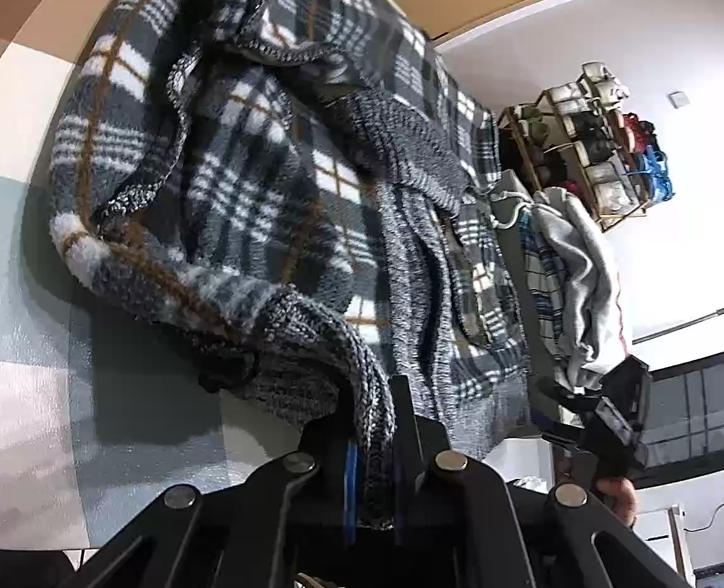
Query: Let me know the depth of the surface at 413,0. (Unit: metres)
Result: 1.592 m.
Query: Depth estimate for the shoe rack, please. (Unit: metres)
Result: 1.188 m.
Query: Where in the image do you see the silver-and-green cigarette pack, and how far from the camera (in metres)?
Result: Silver-and-green cigarette pack not found.
